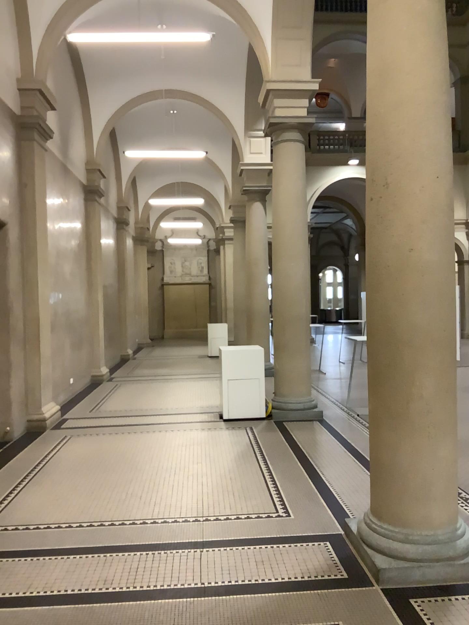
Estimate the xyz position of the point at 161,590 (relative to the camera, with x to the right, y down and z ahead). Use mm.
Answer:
(-416, 1641, 3012)

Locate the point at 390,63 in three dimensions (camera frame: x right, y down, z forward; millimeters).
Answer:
(950, -1462, 3160)

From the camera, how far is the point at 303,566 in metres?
3.23

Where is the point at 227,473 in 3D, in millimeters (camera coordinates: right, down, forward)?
(-59, 1578, 4918)

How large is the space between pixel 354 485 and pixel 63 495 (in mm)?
2510

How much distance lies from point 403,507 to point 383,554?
295 mm

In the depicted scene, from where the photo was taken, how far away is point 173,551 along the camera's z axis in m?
3.48

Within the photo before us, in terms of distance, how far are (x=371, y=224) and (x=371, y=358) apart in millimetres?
847

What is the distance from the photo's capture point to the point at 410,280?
316cm

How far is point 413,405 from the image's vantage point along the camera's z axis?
3.16 m

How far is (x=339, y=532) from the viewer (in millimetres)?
3666

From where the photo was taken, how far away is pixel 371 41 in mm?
3281

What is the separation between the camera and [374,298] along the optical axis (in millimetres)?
3295

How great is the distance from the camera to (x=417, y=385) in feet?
10.3

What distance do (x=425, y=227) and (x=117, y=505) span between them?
3202 mm

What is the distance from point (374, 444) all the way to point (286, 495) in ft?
4.41

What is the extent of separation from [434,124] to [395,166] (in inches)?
13.1

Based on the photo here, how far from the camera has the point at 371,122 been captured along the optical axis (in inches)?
129
